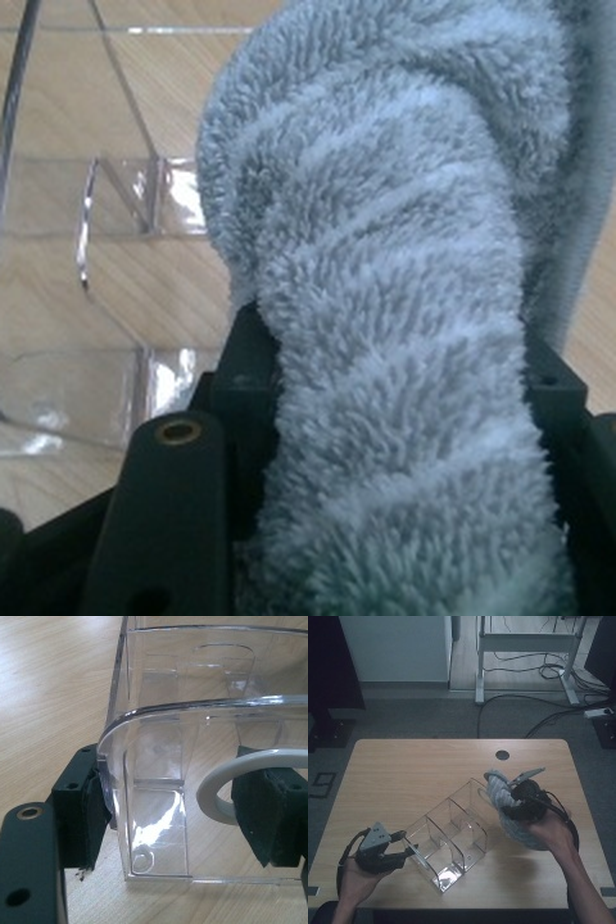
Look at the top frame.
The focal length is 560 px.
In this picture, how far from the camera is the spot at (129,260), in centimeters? 26.3 centimeters
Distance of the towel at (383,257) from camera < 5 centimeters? no
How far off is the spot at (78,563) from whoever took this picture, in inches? 2.5 inches
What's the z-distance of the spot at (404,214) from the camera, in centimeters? 7.9 centimeters
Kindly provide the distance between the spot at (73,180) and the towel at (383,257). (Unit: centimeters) 24.1 centimeters
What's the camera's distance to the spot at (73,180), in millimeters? 276 millimeters
